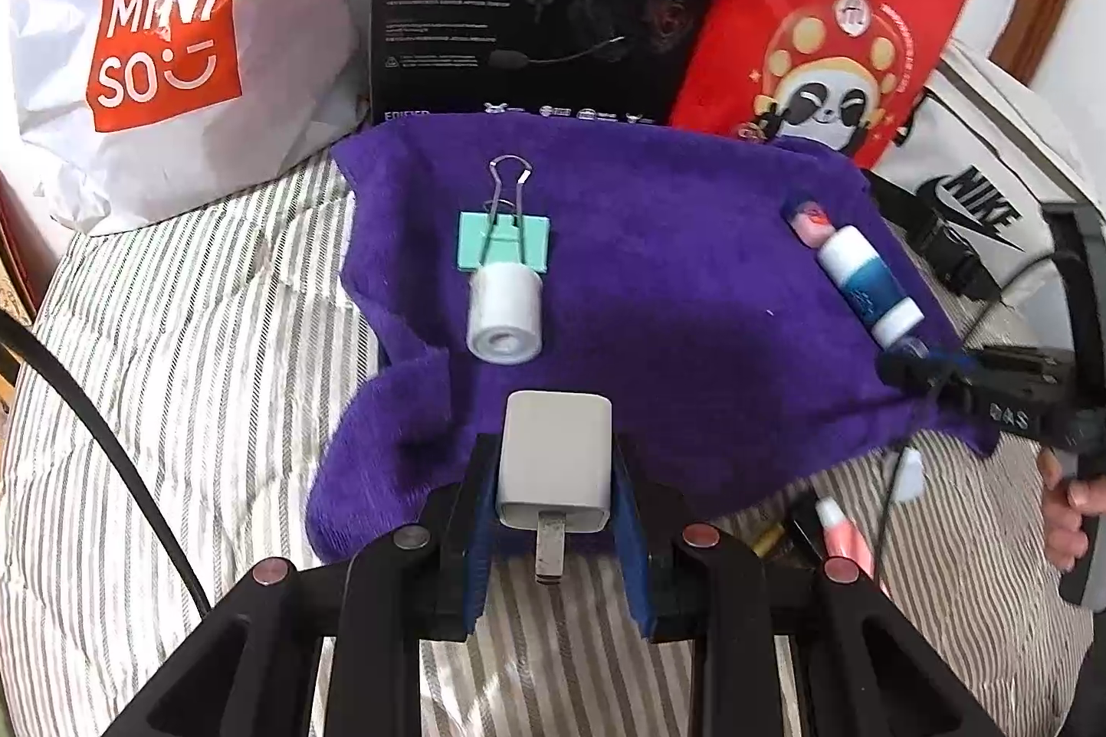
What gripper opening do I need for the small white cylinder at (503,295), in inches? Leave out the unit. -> 1
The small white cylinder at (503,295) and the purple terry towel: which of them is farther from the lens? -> purple terry towel
